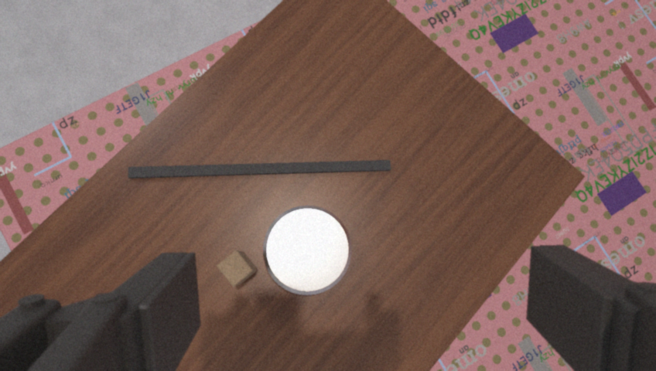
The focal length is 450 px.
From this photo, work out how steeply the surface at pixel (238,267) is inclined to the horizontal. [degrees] 0 deg
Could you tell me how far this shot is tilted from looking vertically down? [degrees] 11 deg
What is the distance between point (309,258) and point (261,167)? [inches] 4.3 inches
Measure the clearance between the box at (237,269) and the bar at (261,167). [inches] 3.1 inches
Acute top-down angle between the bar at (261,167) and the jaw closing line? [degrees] 2 deg
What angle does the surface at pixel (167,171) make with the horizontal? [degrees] 0 deg
